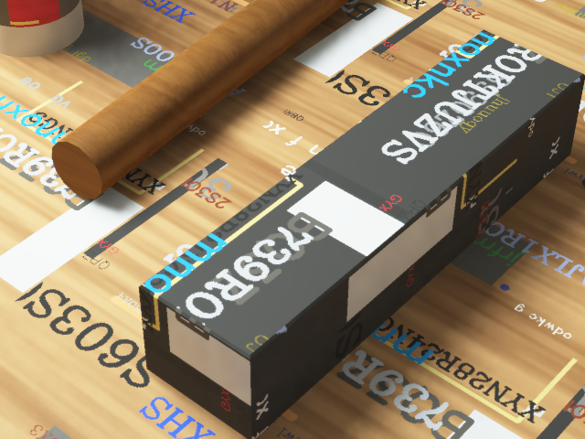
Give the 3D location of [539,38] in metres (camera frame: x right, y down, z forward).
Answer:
(0.107, -0.078, 0.567)

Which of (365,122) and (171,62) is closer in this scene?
(365,122)

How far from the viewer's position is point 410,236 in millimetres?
424

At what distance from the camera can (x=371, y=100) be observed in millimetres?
533

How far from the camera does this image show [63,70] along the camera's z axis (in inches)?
21.51

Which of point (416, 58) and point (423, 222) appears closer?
point (423, 222)

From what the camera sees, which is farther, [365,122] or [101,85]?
[101,85]

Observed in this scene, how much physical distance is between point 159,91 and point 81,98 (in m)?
0.052

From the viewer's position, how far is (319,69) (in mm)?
549

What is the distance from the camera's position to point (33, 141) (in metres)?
0.511

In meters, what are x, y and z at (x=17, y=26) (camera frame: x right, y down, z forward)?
(-0.114, -0.080, 0.543)

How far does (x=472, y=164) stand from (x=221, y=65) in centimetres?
12.1

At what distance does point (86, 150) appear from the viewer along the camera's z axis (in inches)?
18.44

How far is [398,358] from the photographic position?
42.8 cm

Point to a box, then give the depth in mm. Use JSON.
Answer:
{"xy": [356, 231], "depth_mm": 416}

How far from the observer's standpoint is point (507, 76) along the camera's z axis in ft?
1.573

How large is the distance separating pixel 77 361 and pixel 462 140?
15.0 cm
